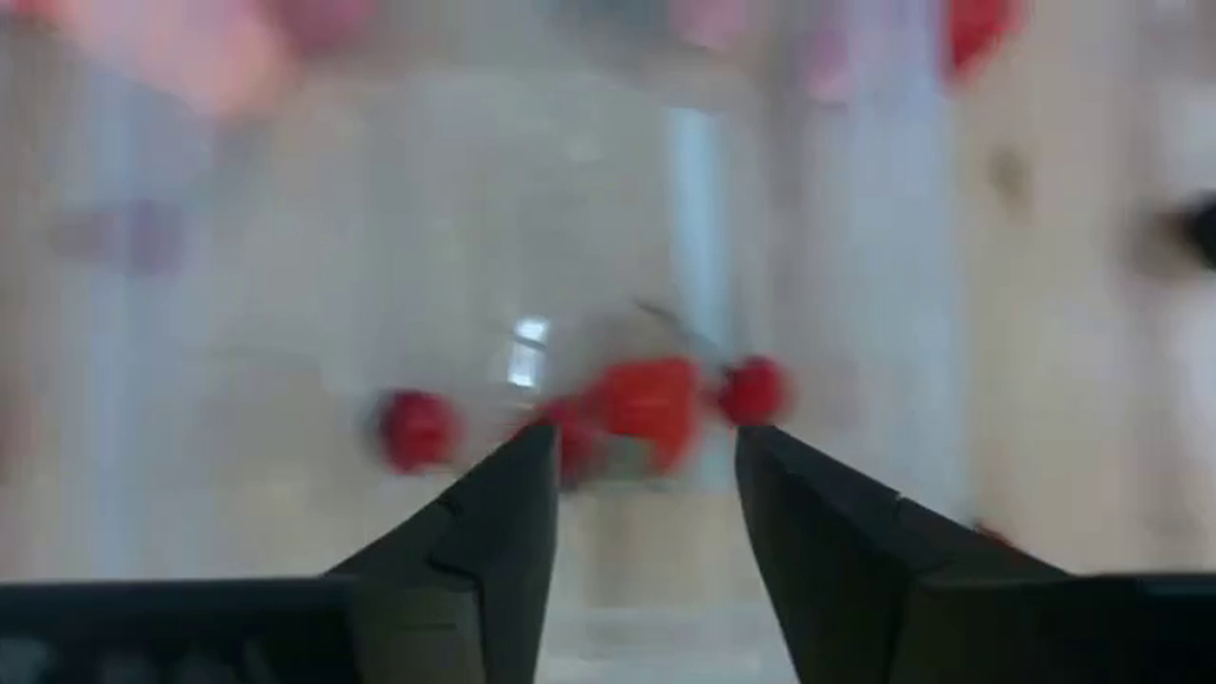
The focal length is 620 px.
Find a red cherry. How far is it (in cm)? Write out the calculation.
Pixel: (420, 426)
Edges: (419, 392), (419, 468)
Apparent size = 468 - 392 = 76 px
True size ≈ 2.3 cm
Depth = focal length · true size / apparent size = 620 · 2.3 / 76 = 18.8 cm
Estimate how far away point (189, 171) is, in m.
0.195
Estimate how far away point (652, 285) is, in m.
0.197
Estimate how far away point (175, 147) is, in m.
0.195
